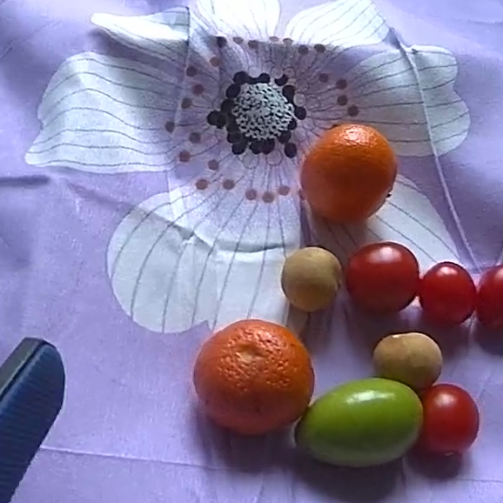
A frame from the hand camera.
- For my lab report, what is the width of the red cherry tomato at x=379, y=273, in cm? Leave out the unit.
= 3.1
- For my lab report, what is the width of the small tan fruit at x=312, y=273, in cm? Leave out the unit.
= 2.4
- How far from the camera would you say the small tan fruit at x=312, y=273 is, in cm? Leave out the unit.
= 21.3
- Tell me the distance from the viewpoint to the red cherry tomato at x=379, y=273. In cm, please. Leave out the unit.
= 21.8
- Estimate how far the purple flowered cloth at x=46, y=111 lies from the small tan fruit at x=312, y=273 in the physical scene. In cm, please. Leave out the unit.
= 14.8
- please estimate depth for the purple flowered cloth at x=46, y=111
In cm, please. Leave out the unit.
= 23.7
